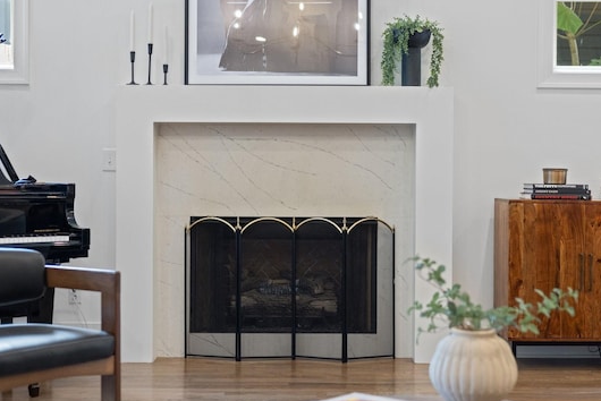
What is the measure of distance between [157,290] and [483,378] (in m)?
3.28

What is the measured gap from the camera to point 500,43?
522cm

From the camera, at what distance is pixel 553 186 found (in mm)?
4871

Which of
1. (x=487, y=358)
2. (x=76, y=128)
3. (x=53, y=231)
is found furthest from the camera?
(x=76, y=128)

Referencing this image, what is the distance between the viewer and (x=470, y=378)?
217 cm

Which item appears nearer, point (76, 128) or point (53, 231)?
point (53, 231)

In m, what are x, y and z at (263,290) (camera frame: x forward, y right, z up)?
(5.16, -0.20, -0.50)

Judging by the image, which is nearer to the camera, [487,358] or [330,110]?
[487,358]

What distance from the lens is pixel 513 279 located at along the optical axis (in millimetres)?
4803

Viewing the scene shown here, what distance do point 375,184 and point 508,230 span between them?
0.82 metres

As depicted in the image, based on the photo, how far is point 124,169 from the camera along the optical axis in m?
5.03

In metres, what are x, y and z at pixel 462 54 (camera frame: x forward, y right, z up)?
(5.23, 0.91, 0.82)

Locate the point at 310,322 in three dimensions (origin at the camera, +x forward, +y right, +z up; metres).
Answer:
(5.13, 0.05, -0.67)

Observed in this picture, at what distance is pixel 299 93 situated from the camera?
5042 millimetres

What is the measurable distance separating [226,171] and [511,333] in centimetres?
178

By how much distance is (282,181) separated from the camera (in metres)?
5.24

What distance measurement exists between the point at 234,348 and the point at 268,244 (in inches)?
23.6

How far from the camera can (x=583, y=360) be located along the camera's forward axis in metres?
5.14

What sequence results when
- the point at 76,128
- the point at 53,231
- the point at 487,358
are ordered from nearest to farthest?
the point at 487,358, the point at 53,231, the point at 76,128

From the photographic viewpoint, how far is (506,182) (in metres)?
5.23

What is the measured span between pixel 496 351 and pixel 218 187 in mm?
3195

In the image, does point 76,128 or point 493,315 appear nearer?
point 493,315

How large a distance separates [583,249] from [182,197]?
7.17ft
